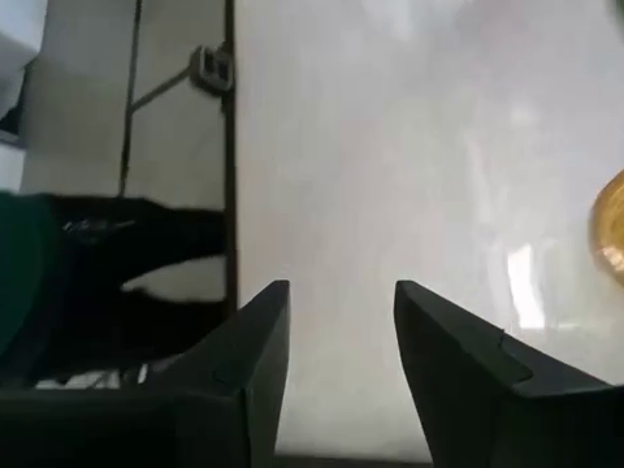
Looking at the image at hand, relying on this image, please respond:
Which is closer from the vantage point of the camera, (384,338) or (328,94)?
(384,338)

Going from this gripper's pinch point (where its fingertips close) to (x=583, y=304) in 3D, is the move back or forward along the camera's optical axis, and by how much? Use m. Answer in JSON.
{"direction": "forward", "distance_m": 0.166}

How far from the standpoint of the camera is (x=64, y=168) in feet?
8.14

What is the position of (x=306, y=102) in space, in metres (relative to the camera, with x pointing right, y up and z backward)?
(-0.006, 0.142, -0.450)

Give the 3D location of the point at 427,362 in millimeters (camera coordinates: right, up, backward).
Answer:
(23, -26, -85)

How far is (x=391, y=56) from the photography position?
1.303 feet

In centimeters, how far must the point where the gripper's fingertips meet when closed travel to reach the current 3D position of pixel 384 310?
25.7

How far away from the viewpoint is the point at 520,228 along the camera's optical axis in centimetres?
30.5

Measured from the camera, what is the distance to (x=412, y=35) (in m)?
0.39

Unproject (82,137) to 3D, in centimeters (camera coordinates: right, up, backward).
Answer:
(-132.6, 56.0, -241.1)

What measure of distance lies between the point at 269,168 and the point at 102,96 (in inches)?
91.87

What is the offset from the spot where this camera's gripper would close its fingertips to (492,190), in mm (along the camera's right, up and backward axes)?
(128, 52, -212)

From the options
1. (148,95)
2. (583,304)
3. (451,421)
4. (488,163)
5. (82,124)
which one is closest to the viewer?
(451,421)

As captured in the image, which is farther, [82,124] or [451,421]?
[82,124]

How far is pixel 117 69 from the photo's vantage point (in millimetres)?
2328

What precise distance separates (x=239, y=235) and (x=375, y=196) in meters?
0.17

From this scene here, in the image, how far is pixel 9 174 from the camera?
9.268ft

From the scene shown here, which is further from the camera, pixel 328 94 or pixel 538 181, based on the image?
pixel 328 94

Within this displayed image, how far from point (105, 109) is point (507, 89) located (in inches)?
95.79

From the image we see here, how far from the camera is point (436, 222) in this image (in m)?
0.34

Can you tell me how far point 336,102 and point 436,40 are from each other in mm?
109

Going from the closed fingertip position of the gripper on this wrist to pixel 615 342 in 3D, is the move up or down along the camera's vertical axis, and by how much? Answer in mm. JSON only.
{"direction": "down", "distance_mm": 50}

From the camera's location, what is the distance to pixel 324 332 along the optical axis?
15.26 inches

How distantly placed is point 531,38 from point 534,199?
0.427ft

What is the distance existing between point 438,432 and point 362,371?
0.953 ft

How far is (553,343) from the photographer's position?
0.28 metres

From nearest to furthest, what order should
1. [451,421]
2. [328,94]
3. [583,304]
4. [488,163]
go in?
[451,421] → [583,304] → [488,163] → [328,94]
